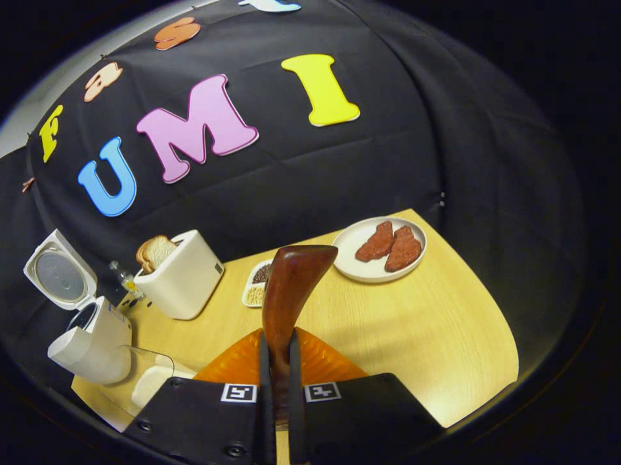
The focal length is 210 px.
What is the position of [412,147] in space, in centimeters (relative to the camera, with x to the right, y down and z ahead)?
(33.7, -30.3, 55.3)

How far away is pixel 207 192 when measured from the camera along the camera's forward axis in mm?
573

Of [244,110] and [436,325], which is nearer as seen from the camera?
[436,325]

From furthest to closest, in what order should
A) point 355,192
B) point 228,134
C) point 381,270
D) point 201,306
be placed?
point 355,192 > point 228,134 > point 201,306 > point 381,270

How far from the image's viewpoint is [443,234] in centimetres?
72.1

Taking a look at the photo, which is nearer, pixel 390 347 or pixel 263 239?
pixel 390 347

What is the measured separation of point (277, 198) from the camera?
60.5cm

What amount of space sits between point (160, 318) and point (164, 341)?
0.118 m

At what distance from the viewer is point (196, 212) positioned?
603 mm

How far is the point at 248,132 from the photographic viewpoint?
49.5 cm

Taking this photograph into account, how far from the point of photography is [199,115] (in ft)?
1.463

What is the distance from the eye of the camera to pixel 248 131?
0.494m

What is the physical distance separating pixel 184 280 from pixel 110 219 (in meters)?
0.581

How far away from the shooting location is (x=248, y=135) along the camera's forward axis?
50.0 centimetres

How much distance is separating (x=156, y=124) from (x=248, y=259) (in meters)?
0.583

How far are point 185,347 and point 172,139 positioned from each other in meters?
0.654

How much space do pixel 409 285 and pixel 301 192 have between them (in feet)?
1.376

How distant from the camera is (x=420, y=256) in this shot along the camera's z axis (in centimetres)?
34.4

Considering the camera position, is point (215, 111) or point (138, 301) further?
point (138, 301)

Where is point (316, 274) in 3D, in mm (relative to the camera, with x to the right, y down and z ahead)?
(3, 23, 96)

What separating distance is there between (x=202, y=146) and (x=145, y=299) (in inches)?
25.34

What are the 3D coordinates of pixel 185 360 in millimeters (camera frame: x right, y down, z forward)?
(-237, 296, 280)

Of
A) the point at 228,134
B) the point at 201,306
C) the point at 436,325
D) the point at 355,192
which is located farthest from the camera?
the point at 355,192
